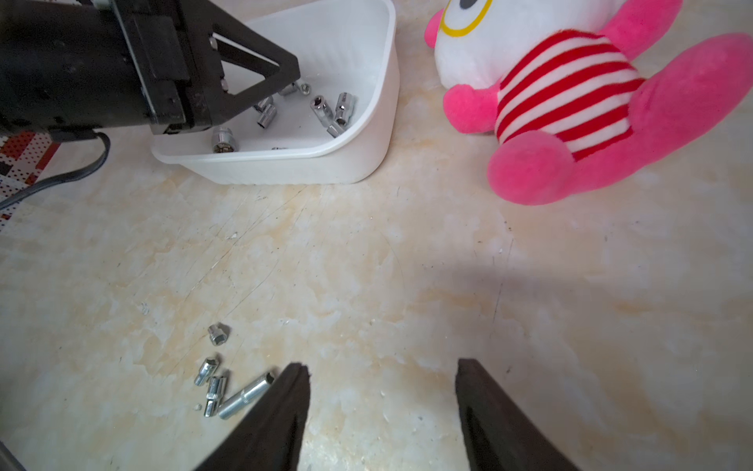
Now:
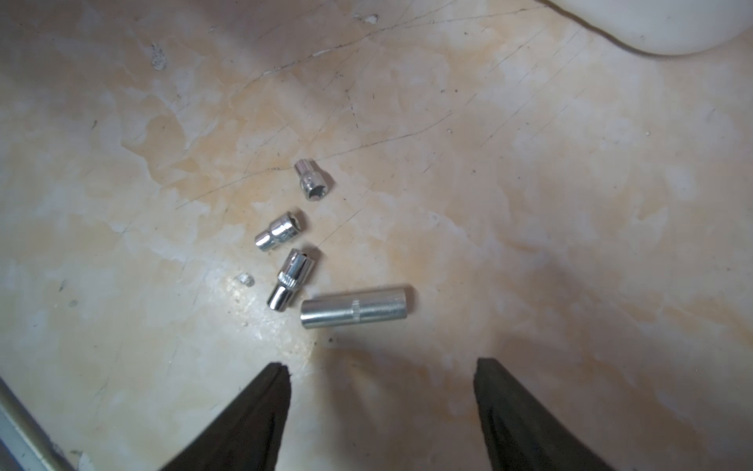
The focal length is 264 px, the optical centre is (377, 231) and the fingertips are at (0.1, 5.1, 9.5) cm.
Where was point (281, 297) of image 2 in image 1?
[211, 407]
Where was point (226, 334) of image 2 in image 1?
[191, 446]
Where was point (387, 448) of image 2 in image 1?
out of view
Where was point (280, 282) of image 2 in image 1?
[208, 399]
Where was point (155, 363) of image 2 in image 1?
out of view
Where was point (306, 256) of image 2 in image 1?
[220, 378]
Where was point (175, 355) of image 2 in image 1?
out of view
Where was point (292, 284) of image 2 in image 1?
[215, 397]
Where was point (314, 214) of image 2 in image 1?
[224, 351]
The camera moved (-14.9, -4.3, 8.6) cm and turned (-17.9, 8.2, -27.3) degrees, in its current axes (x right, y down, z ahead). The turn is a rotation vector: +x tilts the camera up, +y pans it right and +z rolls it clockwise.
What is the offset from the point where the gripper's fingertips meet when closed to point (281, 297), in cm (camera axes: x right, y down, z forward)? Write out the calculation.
Match in image 1: (211, 407)
Lens distortion: small
With the camera's turn undone = (211, 407) rotated by (17.9, -8.2, 27.3) degrees = (128, 222)
Parallax in x = 128 - 281 = -153 px
Pixels from centre = 128 - 377 = -249 px
Depth = (focal length * move right - pixels from centre * move ahead) / parallax = (264 * (-14.9) - (-249) * 8.6) / (-153) = (-3933.6 - (-2141.4)) / (-153) = -1792.2 / (-153) = 11.7 cm
Right of the camera ~ -4.3 cm
Down from the camera ~ 2.7 cm
From the fingertips = (right, down, depth) - fingertips = (-4.3, 2.7, 11.7) - (0.1, 5.1, 9.5) = (-4.4, -2.4, 2.2) cm
Between the fingers? no
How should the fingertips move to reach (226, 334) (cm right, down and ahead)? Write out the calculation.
Match in image 1: (191, 446)
Lens distortion: small
With the camera's turn undone = (191, 446) rotated by (17.9, -8.2, 27.3) degrees = (98, 246)
Parallax in x = 98 - 226 = -128 px
Pixels from centre = 98 - 377 = -279 px
Depth = (focal length * move right - pixels from centre * move ahead) / parallax = (264 * (-14.9) - (-279) * 8.6) / (-128) = (-3933.6 - (-2399.4)) / (-128) = -1534.2 / (-128) = 12.0 cm
Right of the camera ~ -6.9 cm
Down from the camera ~ 4.4 cm
From the fingertips = (right, down, depth) - fingertips = (-6.9, 4.4, 12.0) - (0.1, 5.1, 9.5) = (-7.0, -0.7, 2.5) cm
Between the fingers? no
